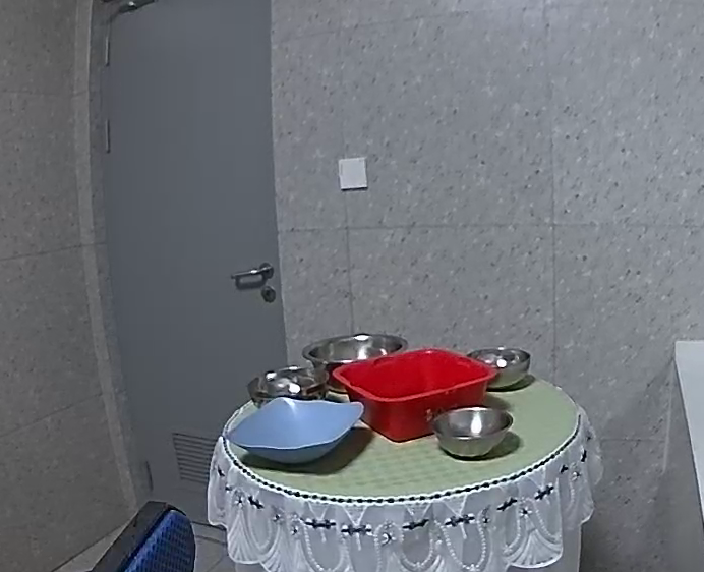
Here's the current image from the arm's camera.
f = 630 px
**What distance separates pixel <563, 554> from pixel <408, 373>?
A. 0.8 ft B. 2.4 ft C. 4.0 ft D. 1.4 ft**
D

**what is distance of pixel <67, 302> to the camera
A. 10.8 ft B. 7.4 ft**
B

**Need to know if pixel <408, 373> is further from the camera than pixel <528, 136>.
A. No B. Yes**
A

**Which sits further from the lens, pixel <563, 554> or pixel <49, 163>?
A. pixel <563, 554> B. pixel <49, 163>**
B

**What's the camera depth reading for pixel <308, 544>?
A. 25.4 ft B. 5.4 ft C. 2.5 ft D. 11.8 ft**
C

**How long would a straight line from pixel <67, 302> to pixel <49, 163> be?
A. 3.6 ft B. 1.7 ft C. 7.3 ft D. 0.9 ft**
B

**Estimate the distance between the camera and pixel <651, 283>.
A. 8.3 ft B. 1.7 ft C. 2.8 ft D. 4.8 ft**
D

